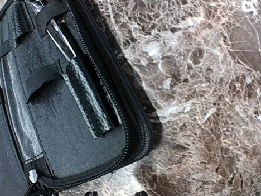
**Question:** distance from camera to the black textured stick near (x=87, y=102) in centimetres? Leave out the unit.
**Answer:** 11.9

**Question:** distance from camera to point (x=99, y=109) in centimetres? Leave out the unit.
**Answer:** 11.4

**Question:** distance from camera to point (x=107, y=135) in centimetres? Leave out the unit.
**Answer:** 11.8

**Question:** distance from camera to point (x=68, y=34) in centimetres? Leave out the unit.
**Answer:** 13.5

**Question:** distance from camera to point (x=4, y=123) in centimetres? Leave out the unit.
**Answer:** 15.4

